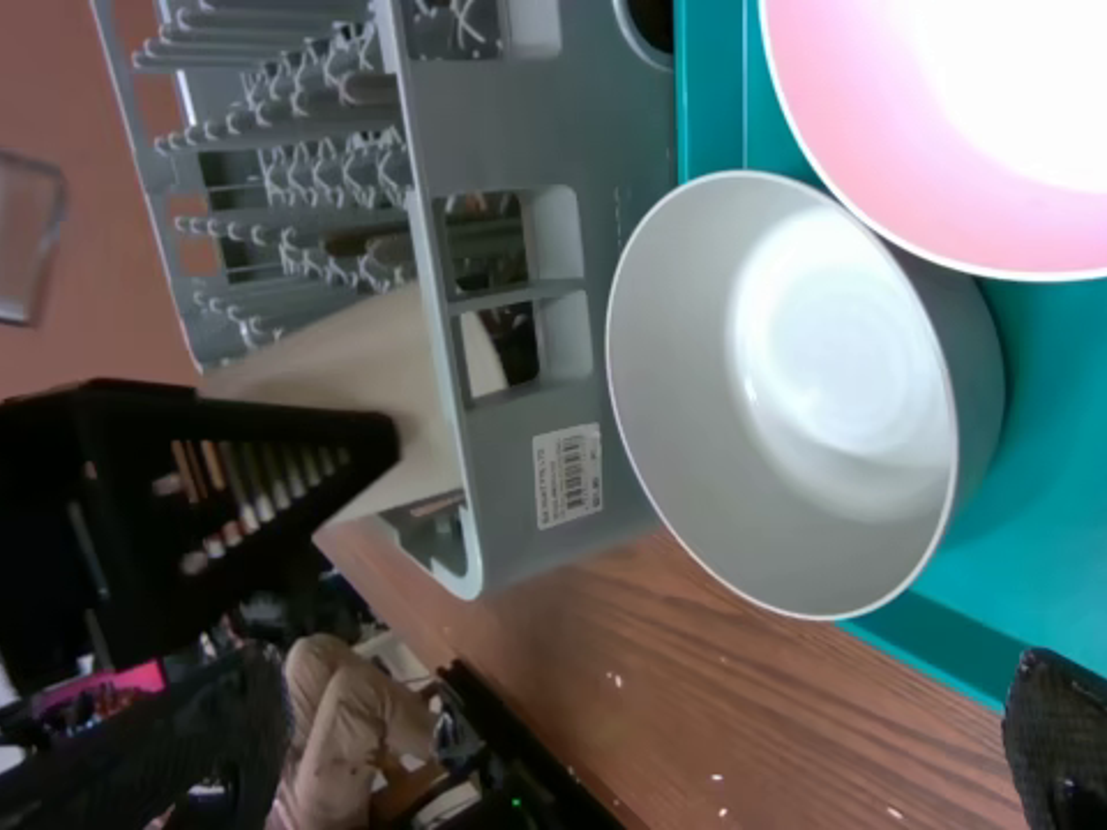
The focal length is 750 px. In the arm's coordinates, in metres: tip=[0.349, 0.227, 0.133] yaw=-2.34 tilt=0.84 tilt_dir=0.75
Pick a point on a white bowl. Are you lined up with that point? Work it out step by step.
White bowl: pixel (806, 367)
Spot straight below the gripper: (1076, 412)
Error right in the picture ~ -0.079 m
Error up in the picture ~ -0.009 m, ignoring height (the point only appears above the landing spot because of the viewpoint)
Picture right, in the arm's axes = (cos(yaw), sin(yaw)) = (cos(-2.34), sin(-2.34)) = (-0.696, -0.718)
Picture up, in the arm's axes = (-sin(yaw), cos(yaw)) = (0.718, -0.696)
Move = error right * picture right + error up * picture up = -0.079 * (-0.696, -0.718) + (-0.009) * (0.718, -0.696) = (0.049, 0.063) m
Goal = tip + move = (0.349, 0.227) + (0.049, 0.063) = (0.398, 0.290) m
Distance to move = sqrt(0.049**2 + 0.063**2) = 0.080 m
Lined up (within 0.02 m)? 0.080 >= 0.02, so no
